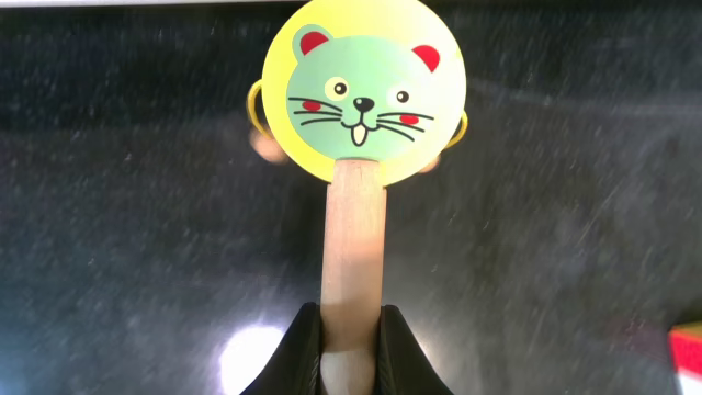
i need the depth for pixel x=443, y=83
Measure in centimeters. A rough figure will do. About 9 centimeters.
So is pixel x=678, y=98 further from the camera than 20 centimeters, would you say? Yes.
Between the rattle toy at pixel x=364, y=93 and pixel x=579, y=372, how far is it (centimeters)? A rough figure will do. About 24 centimeters apart.
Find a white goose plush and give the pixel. I can't answer that: there isn't a white goose plush in the photo.
